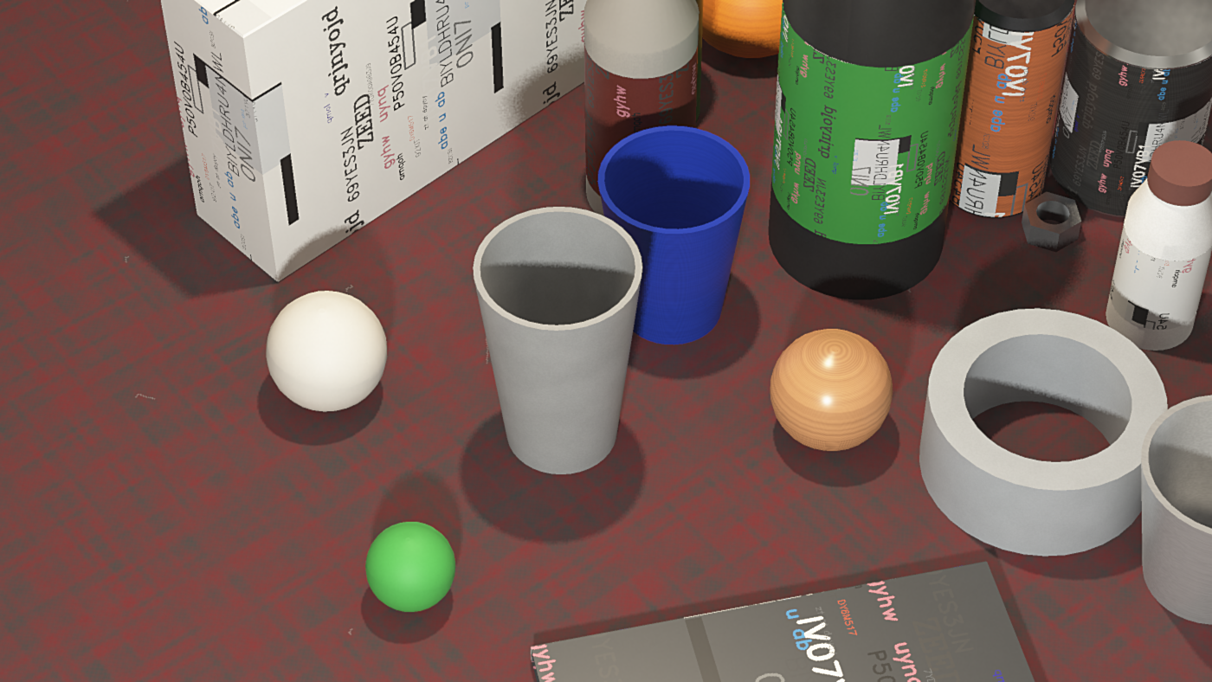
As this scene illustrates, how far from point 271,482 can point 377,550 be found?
92 millimetres

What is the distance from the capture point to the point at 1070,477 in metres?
1.18

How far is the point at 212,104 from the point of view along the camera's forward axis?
1.26 metres

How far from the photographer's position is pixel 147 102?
140.5 centimetres

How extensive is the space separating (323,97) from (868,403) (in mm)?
296

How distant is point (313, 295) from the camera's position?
48.86 inches

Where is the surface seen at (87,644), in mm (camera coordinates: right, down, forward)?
(-229, 134, 1176)

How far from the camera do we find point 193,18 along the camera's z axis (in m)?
1.23

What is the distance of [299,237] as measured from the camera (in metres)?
1.31

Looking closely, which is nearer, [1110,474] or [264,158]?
[1110,474]

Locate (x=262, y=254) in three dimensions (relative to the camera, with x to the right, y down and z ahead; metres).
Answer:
(-0.170, -0.043, 1.314)

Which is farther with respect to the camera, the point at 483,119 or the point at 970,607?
the point at 483,119

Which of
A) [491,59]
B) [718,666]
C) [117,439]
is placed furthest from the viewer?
[491,59]

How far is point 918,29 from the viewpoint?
3.870 feet

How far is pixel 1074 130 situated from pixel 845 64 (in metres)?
0.18

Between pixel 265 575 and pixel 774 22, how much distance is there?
1.334 feet

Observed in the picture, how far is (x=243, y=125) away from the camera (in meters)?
1.25
